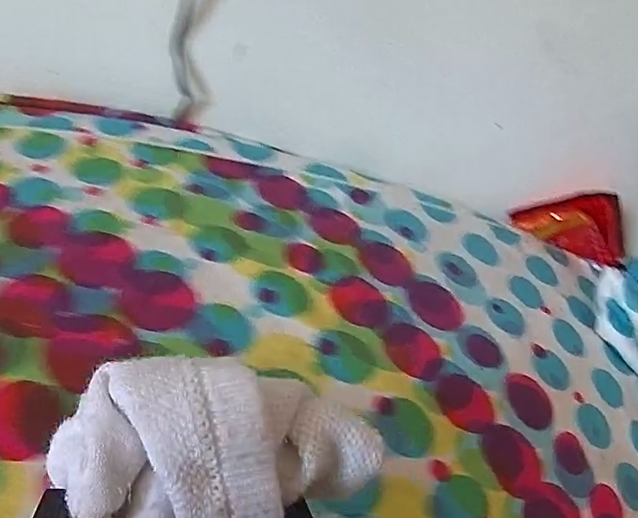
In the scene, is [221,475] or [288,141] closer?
[221,475]

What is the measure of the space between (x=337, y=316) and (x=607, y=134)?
221mm

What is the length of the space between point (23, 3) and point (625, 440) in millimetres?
363

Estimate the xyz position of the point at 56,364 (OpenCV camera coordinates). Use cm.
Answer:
(-8.1, 3.2, 15.8)

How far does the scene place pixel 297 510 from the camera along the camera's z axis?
0.100 metres

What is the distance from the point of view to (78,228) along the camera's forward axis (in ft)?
0.683

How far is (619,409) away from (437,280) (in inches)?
4.56

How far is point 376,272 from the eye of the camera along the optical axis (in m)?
0.251

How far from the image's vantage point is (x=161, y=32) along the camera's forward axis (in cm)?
26.1

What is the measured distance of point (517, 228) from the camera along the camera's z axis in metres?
0.339

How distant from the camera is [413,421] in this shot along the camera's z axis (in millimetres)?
194

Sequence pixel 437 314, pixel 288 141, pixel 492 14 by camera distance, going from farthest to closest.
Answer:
pixel 288 141 > pixel 492 14 > pixel 437 314

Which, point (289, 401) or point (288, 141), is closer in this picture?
point (289, 401)

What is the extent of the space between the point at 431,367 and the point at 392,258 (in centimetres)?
6.4

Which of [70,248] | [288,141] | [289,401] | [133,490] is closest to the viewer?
[133,490]

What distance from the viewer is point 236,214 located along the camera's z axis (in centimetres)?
24.8

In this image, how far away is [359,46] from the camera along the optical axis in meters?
0.276

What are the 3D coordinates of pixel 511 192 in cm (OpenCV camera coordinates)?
(12.1, -4.4, 33.5)

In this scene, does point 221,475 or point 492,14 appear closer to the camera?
point 221,475

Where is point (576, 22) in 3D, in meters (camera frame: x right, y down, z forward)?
(0.147, -0.132, 0.267)

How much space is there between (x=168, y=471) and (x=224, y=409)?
0.015 m

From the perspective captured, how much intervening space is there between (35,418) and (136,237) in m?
0.091

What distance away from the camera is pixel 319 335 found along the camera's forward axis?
0.684 ft
